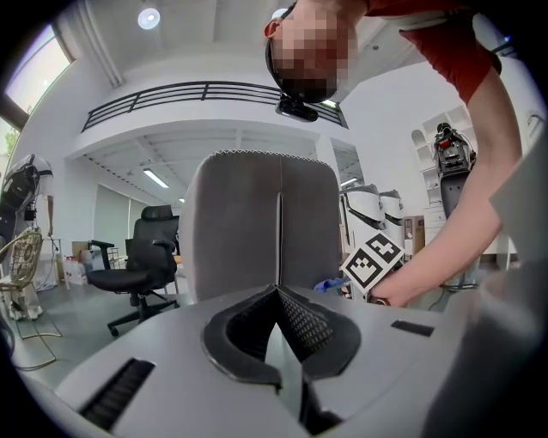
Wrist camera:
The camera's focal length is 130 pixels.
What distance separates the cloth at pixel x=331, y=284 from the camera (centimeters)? 28.5 cm.
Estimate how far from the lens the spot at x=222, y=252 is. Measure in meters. 0.219 m.
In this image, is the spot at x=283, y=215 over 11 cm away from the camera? Yes.
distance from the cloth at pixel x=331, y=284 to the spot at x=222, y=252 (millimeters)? 263 mm.
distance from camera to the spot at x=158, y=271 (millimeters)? 709 mm.
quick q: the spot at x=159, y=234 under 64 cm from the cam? No.
